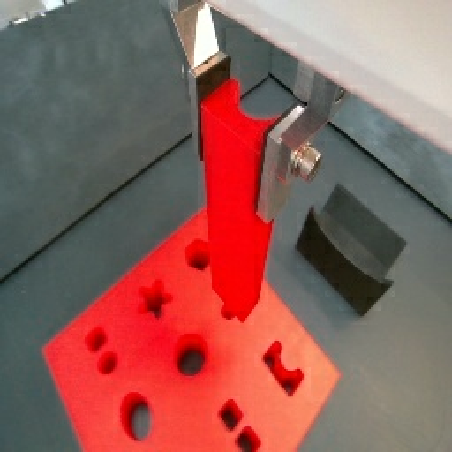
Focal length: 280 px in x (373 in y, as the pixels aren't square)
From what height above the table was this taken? It's 34.9cm up.
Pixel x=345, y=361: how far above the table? It's 0.0cm up.
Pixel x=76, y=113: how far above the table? Its height is 8.4cm.
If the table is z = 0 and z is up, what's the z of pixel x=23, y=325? It's 0.0cm up.
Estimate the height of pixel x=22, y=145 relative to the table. Its height is 8.4cm.
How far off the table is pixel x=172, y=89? Its height is 5.8cm.
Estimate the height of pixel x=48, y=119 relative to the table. It's 9.1cm up.
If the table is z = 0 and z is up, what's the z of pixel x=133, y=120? It's 5.2cm up.
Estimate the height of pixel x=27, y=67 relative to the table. Its height is 13.1cm.
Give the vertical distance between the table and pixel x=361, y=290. It's 3.4cm up.
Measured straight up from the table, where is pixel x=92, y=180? It's 2.7cm up.
